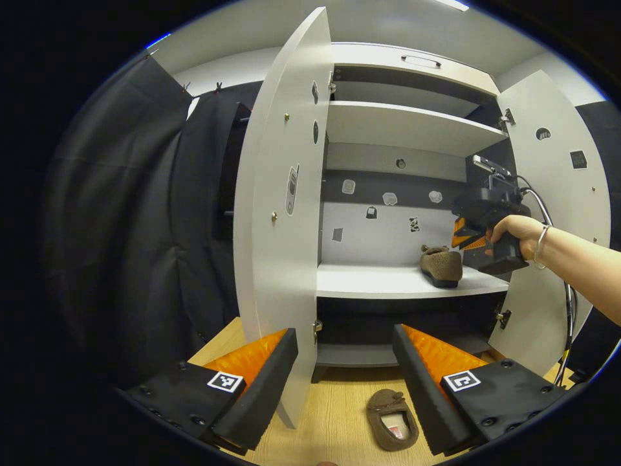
**Question:** which one closer to camera, the surface at (429,364) or the surface at (379,345)?
1) the surface at (429,364)
2) the surface at (379,345)
**Answer:** 1

**Question:** how far away is the surface at (379,345) from the surface at (463,367)
1) 949mm
2) 138mm
3) 262mm
4) 499mm
**Answer:** 4

**Question:** which is deeper the surface at (171,209) or the surface at (300,127)
1) the surface at (171,209)
2) the surface at (300,127)
**Answer:** 1

